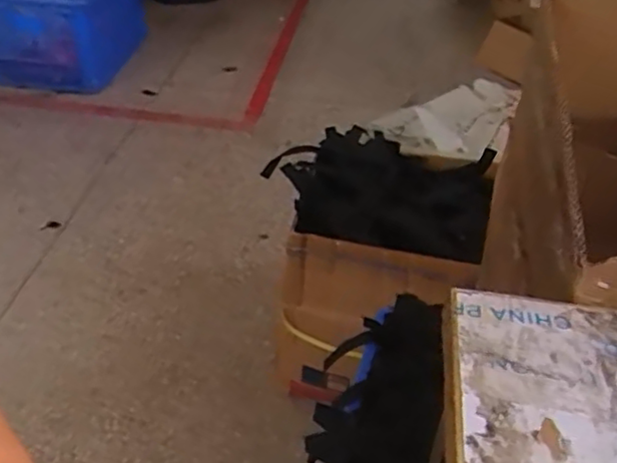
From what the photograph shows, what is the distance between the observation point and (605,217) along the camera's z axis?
955mm

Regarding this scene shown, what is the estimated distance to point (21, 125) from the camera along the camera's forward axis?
6.715 feet

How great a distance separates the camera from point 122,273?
1595 mm

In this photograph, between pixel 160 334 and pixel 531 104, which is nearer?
pixel 531 104

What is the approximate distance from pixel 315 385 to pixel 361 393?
31.2 centimetres

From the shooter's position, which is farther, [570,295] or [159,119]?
[159,119]

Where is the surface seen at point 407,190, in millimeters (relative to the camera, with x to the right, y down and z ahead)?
(180, -74, 1222)

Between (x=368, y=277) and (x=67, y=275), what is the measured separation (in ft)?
2.691

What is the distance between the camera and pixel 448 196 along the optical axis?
1213 mm

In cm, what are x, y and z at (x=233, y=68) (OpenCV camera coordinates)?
(-28.1, -61.2, 252.6)

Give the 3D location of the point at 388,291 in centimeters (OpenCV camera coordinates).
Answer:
(13.1, 9.8, 109.8)

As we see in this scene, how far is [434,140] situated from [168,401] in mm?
1131

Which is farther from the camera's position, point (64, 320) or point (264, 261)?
point (264, 261)

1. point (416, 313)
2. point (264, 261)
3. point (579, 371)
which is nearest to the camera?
point (579, 371)

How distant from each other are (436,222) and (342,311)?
22.2 cm

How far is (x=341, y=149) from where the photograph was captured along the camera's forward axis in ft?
4.079

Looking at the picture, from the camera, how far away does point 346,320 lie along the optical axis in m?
1.125

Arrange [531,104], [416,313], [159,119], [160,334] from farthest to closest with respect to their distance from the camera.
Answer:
[159,119]
[160,334]
[416,313]
[531,104]

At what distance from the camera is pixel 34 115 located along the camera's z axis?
2.082 metres

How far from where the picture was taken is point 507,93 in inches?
87.27

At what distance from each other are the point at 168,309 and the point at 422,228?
65.9 centimetres

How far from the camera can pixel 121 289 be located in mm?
1558

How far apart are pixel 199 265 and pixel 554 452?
1326mm
